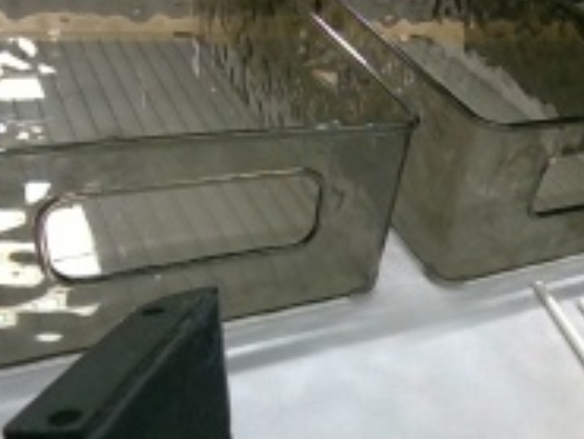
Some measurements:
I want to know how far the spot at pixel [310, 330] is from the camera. Approx. 0.253 m.
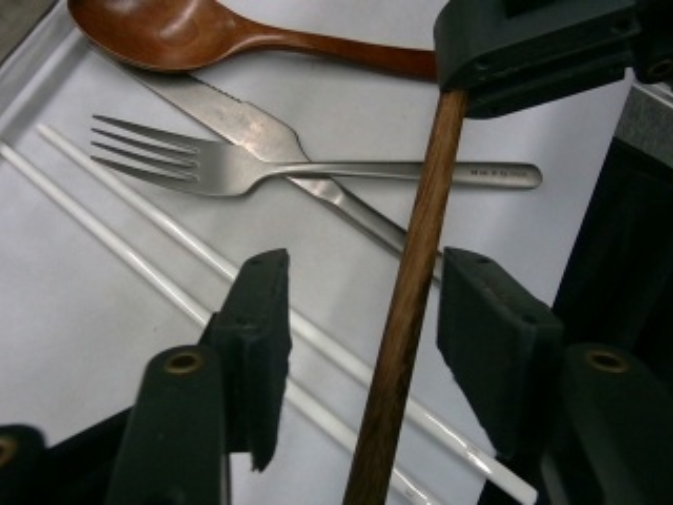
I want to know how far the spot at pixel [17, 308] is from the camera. Approx. 0.165 m.
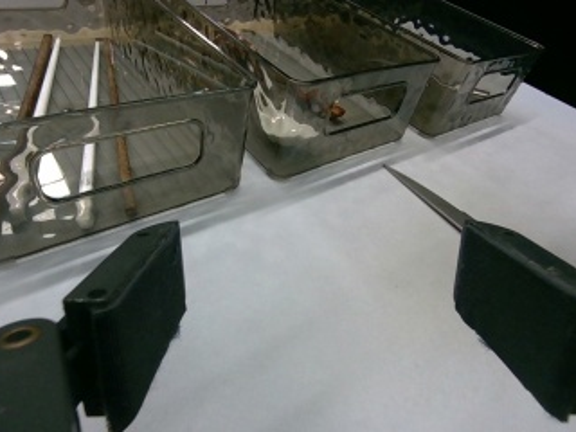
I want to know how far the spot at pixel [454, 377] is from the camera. Approx. 0.195 m.
